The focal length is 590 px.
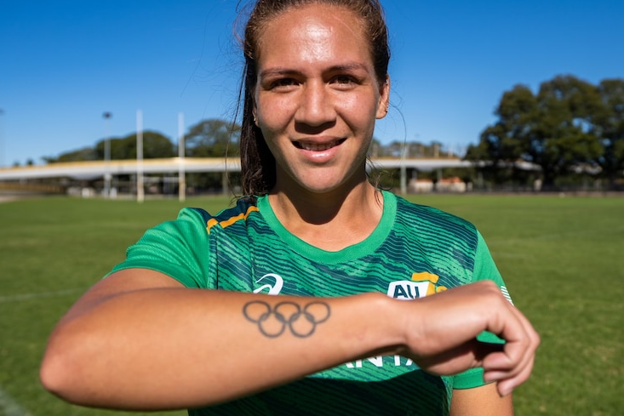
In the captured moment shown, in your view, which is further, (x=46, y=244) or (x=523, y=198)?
(x=523, y=198)

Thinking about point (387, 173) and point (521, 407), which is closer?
point (387, 173)

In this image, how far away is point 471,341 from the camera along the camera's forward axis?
3.42 feet

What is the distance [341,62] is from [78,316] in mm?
835

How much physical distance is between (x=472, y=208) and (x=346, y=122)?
105 ft

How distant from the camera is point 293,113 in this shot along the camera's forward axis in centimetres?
148

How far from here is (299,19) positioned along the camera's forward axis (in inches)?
59.5

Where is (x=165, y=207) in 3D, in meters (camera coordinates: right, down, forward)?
(-9.87, -0.07, 40.08)

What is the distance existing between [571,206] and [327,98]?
36.9 metres

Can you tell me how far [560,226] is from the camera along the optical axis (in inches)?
806

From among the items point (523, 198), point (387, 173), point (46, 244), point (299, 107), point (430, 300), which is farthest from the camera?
point (523, 198)

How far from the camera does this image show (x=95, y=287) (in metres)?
1.16

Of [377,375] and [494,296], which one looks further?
[377,375]

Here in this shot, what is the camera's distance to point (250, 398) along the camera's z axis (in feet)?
4.87

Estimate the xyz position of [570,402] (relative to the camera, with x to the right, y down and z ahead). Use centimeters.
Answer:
(204, 153, 464)

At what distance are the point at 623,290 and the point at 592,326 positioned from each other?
2637 mm

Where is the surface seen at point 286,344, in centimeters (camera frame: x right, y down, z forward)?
(-4, 22, 97)

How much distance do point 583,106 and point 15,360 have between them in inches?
2673

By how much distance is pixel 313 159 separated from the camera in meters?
1.54

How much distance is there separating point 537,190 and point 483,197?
1527 centimetres

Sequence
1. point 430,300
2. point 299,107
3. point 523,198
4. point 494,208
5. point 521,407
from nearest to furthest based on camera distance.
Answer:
point 430,300 < point 299,107 < point 521,407 < point 494,208 < point 523,198

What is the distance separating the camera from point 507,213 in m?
28.7

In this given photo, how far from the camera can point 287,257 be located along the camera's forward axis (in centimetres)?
162
